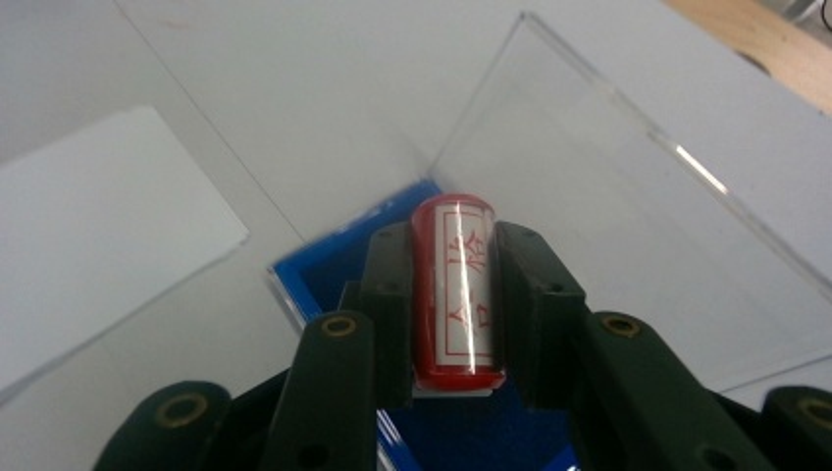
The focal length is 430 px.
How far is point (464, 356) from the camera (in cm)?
8.2
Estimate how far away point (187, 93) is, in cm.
23.5
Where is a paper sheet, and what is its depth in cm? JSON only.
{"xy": [120, 220], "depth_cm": 20.0}
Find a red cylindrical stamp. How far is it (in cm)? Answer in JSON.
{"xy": [458, 364], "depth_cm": 8.1}
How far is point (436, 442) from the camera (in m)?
0.157
